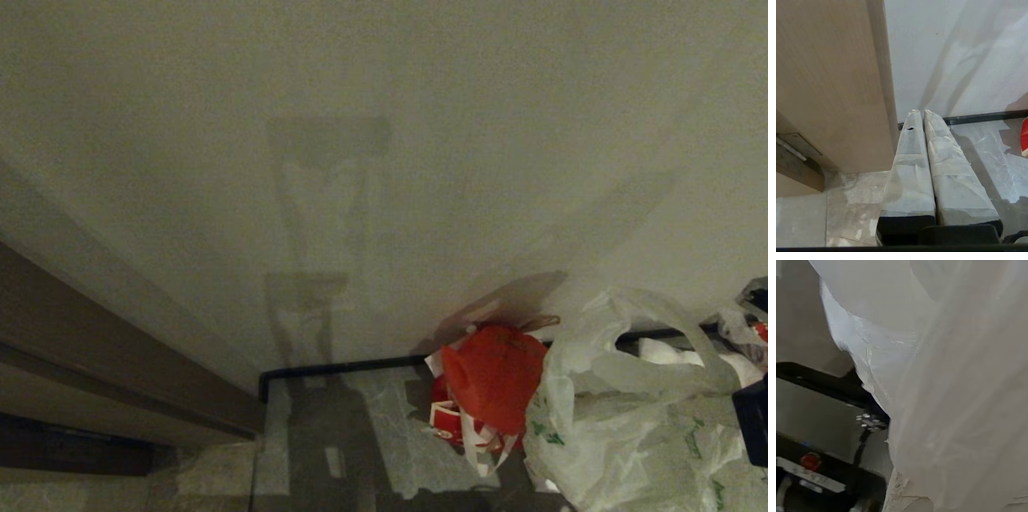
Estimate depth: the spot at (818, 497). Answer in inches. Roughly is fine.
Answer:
26 inches.
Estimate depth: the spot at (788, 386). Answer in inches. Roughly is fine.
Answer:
23 inches.
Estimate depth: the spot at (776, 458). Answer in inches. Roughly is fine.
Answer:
25 inches.
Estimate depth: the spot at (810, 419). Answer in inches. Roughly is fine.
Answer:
23 inches.
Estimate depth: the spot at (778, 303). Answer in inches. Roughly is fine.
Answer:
34 inches.
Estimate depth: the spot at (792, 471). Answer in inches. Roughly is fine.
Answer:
25 inches.
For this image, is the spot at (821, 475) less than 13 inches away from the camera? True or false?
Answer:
False.
